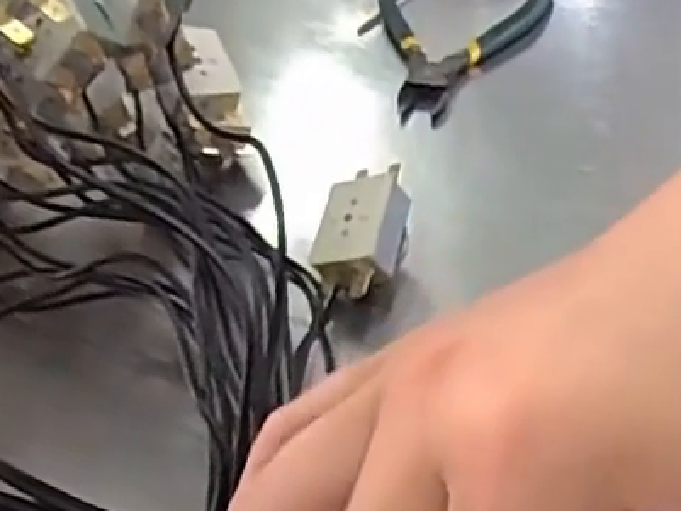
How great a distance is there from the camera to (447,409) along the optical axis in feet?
0.571

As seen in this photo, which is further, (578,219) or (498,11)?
(578,219)

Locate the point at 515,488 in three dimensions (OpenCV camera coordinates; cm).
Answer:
(2.7, 3.6, 16.0)

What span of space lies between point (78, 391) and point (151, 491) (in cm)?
5.4

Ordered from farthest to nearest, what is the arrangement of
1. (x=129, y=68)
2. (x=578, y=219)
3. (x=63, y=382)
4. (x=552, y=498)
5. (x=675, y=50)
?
1. (x=578, y=219)
2. (x=675, y=50)
3. (x=63, y=382)
4. (x=129, y=68)
5. (x=552, y=498)

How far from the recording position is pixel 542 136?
0.707m

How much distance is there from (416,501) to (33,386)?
299mm

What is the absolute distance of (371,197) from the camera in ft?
1.223

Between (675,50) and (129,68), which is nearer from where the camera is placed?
(129,68)

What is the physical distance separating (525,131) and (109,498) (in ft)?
1.270

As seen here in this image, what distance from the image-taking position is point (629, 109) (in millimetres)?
688

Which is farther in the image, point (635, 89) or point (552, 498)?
point (635, 89)

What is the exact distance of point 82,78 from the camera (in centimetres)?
36.1

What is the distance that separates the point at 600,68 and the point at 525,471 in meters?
0.552

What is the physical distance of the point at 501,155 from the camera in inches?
27.98

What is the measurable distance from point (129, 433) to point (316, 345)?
122 millimetres

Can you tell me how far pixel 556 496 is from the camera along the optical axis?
15.9 cm

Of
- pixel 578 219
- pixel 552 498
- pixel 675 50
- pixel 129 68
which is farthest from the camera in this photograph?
pixel 578 219

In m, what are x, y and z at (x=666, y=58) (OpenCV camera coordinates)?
(0.217, -0.131, 0.660)

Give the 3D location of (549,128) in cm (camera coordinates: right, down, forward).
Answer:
(14.6, -8.9, 70.1)

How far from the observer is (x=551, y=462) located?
0.523 ft

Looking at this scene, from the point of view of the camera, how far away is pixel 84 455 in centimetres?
45.0

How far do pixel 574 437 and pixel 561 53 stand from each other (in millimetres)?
542
